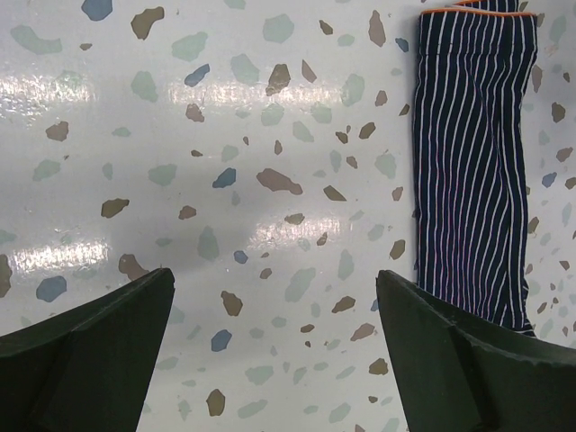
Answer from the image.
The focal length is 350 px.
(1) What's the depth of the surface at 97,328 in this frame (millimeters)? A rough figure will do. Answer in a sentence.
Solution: I'd estimate 89 mm.
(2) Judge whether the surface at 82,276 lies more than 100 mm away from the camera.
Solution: Yes.
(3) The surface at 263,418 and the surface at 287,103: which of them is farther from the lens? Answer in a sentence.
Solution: The surface at 263,418 is further.
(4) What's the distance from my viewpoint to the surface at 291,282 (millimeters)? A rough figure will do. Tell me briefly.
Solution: Roughly 234 mm.
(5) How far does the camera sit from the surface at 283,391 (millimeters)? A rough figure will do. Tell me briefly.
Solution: 250 mm from the camera.
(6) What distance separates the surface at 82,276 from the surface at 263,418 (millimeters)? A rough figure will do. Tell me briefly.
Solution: 156 mm or so.
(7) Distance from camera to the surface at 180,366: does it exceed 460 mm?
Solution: No.
